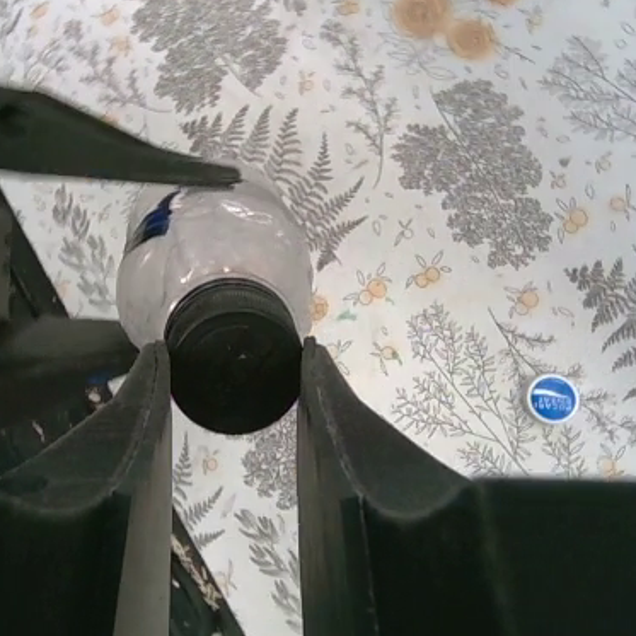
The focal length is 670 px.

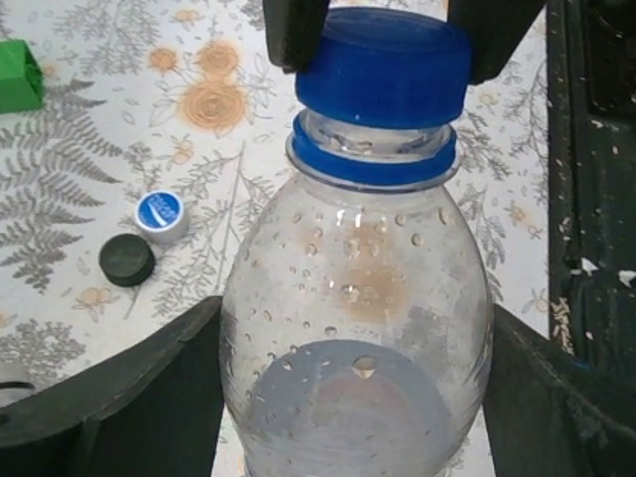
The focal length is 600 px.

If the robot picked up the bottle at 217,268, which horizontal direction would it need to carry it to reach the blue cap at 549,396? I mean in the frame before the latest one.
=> right
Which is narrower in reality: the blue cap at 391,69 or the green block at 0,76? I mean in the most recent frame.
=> blue cap
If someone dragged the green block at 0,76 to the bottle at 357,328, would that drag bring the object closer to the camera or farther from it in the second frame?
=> closer
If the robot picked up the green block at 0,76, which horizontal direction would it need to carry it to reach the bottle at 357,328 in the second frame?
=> right
